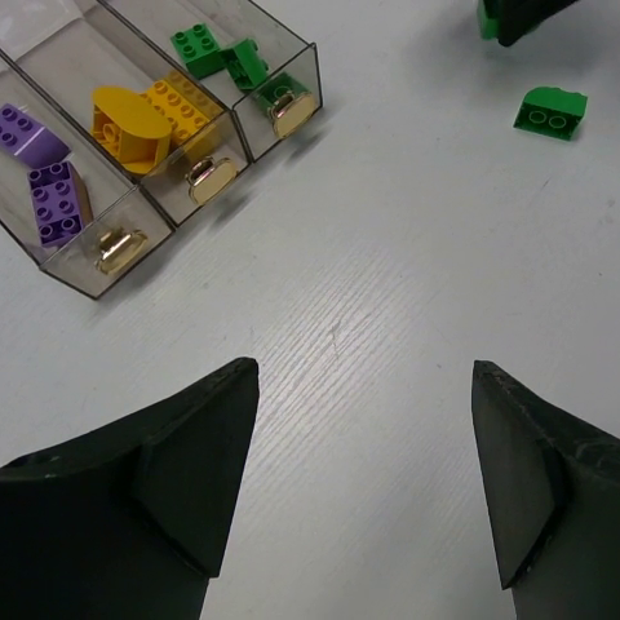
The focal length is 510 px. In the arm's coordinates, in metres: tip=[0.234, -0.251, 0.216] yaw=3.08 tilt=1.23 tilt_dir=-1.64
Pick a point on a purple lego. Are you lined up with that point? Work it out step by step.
Purple lego: at (12, 129)
Going straight down, the gripper lands at: (367, 441)
Gap right in the image: about -0.275 m
Gap up in the image: about 0.228 m
Image right, in the arm's axes = (cos(yaw), sin(yaw)) = (cos(3.08), sin(3.08)) = (-0.998, 0.062)
Image up, in the arm's axes = (-sin(yaw), cos(yaw)) = (-0.062, -0.998)
Move = gap right * image right + gap up * image up = -0.275 * (-0.998, 0.062) + 0.228 * (-0.062, -0.998) = (0.260, -0.245) m
Target = tip + move = (0.234, -0.251) + (0.260, -0.245) = (0.494, -0.496) m
Length of the move = sqrt(0.260^2 + (-0.245)^2) = 0.357 m
Lined up (within 0.02 m)? 0.357 >= 0.02, so no
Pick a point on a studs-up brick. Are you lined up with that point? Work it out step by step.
Studs-up brick: at (244, 65)
Going straight down, the gripper lands at: (367, 441)
Gap right in the image: about -0.096 m
Gap up in the image: about 0.273 m
Image right, in the arm's axes = (cos(yaw), sin(yaw)) = (cos(3.08), sin(3.08)) = (-0.998, 0.062)
Image up, in the arm's axes = (-sin(yaw), cos(yaw)) = (-0.062, -0.998)
Move = gap right * image right + gap up * image up = -0.096 * (-0.998, 0.062) + 0.273 * (-0.062, -0.998) = (0.079, -0.278) m
Target = tip + move = (0.234, -0.251) + (0.079, -0.278) = (0.313, -0.529) m
Length of the move = sqrt(0.079^2 + (-0.278)^2) = 0.289 m
Lined up (within 0.02 m)? 0.289 >= 0.02, so no
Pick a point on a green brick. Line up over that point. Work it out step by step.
Green brick: at (196, 45)
Going straight down, the gripper lands at: (367, 441)
Gap right in the image: about -0.142 m
Gap up in the image: about 0.311 m
Image right, in the arm's axes = (cos(yaw), sin(yaw)) = (cos(3.08), sin(3.08)) = (-0.998, 0.062)
Image up, in the arm's axes = (-sin(yaw), cos(yaw)) = (-0.062, -0.998)
Move = gap right * image right + gap up * image up = -0.142 * (-0.998, 0.062) + 0.311 * (-0.062, -0.998) = (0.122, -0.319) m
Target = tip + move = (0.234, -0.251) + (0.122, -0.319) = (0.356, -0.570) m
Length of the move = sqrt(0.122^2 + (-0.319)^2) = 0.342 m
Lined up before the move (within 0.02 m)? 0.342 >= 0.02, so no
